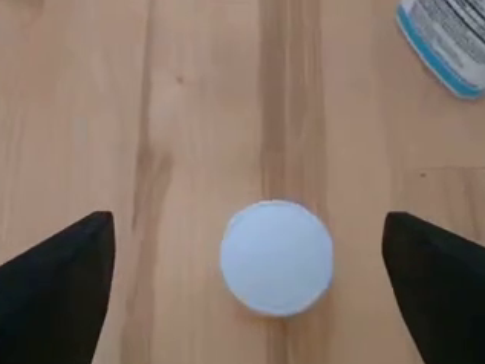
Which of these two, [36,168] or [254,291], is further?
[36,168]

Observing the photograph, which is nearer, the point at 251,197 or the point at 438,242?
the point at 438,242

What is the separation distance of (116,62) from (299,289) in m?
0.13

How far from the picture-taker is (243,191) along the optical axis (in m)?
0.18

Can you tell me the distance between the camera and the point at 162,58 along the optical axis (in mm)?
199

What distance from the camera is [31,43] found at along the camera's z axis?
0.20m

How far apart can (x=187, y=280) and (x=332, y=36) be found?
112 mm

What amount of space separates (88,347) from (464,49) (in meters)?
0.15

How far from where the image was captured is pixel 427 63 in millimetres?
193

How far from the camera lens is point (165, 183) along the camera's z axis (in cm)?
18.3

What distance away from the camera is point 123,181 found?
183 millimetres

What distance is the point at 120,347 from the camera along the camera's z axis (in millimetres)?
166

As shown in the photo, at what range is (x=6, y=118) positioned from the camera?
191 millimetres

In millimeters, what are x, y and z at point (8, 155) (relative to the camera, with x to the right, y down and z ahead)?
(-91, -10, 186)

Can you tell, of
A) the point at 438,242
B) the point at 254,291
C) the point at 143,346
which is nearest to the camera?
the point at 438,242

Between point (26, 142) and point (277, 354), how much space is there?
121 mm

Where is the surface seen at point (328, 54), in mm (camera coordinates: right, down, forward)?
(34, -51, 199)
